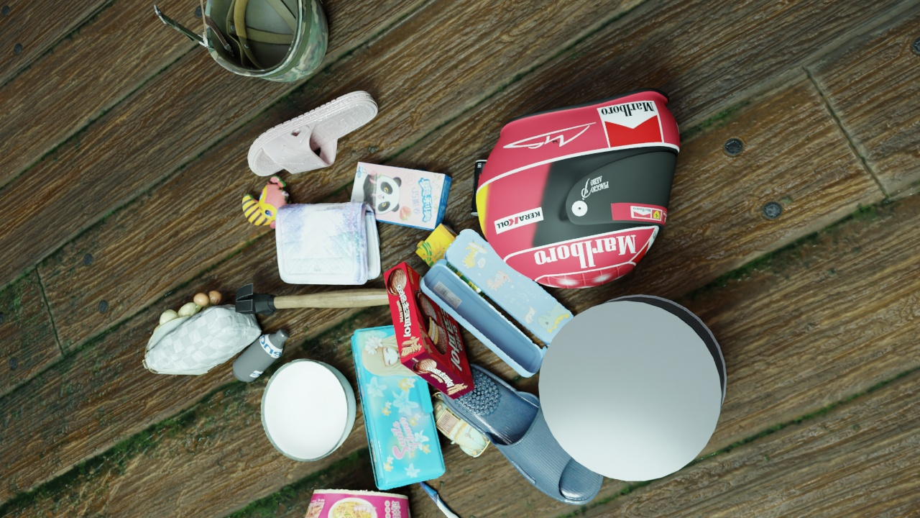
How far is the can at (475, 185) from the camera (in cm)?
98.9
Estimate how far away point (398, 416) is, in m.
0.933
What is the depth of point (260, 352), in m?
1.061
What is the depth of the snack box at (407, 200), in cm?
103.5
